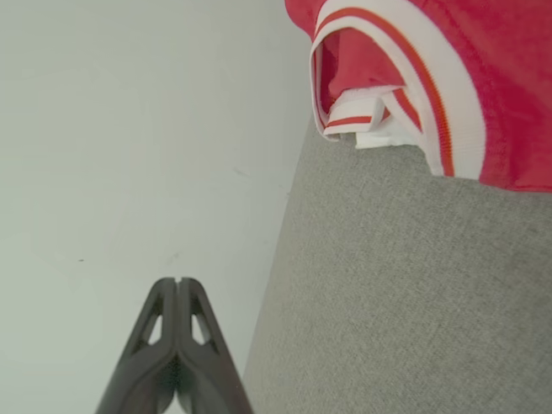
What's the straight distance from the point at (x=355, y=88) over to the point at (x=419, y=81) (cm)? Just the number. 5.6
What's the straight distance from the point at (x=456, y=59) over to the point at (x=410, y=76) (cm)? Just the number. 1.3
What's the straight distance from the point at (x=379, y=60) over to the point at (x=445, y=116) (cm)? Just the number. 4.0
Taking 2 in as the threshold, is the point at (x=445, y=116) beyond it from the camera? Yes.
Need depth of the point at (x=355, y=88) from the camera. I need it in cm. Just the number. 20.0
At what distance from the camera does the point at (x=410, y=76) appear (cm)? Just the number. 14.9
